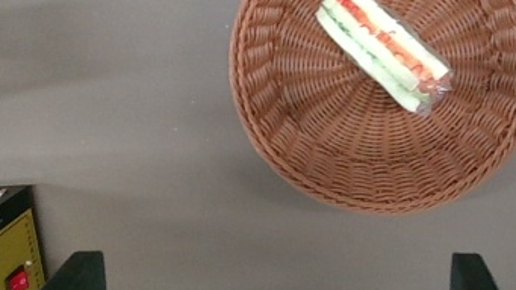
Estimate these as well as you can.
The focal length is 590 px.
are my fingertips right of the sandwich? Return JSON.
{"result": false}

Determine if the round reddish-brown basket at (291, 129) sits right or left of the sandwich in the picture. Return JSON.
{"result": "left"}

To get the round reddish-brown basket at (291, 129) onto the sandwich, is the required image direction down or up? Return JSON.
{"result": "up"}

